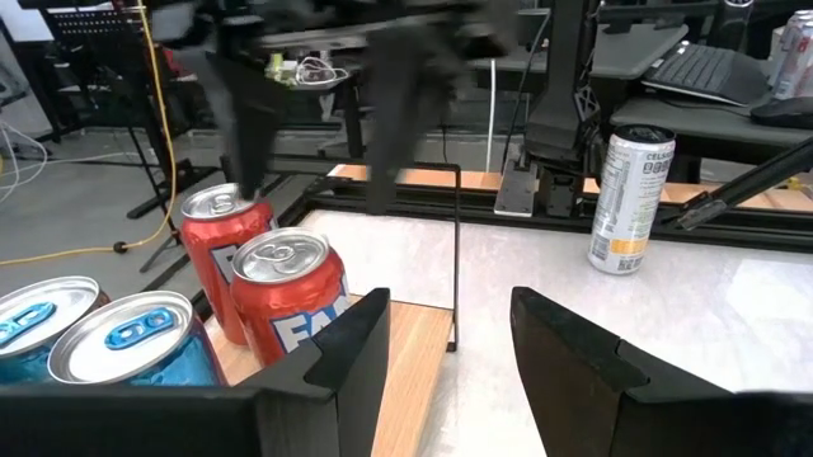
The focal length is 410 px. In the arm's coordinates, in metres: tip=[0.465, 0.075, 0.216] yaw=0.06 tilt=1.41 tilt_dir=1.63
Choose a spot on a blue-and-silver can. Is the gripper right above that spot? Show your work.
Blue-and-silver can: at (43, 306)
Going straight down, the gripper lands: below the image
Gap right in the image ≈ -0.175 m
Gap up in the image ≈ 0.056 m
Image right, in the arm's axes = (cos(yaw), sin(yaw)) = (cos(0.06), sin(0.06)) = (0.998, 0.060)
Image up, in the arm's axes = (-sin(yaw), cos(yaw)) = (-0.060, 0.998)
Move = gap right · image right + gap up · image up = -0.175 · (0.998, 0.060) + 0.056 · (-0.060, 0.998) = (-0.178, 0.045) m
Target = tip + move = (0.465, 0.075) + (-0.178, 0.045) = (0.287, 0.120) m
Distance to move = √((-0.178)² + 0.045²) = 0.184 m
Lined up (within 0.02 m)? 0.184 ≥ 0.02, so no
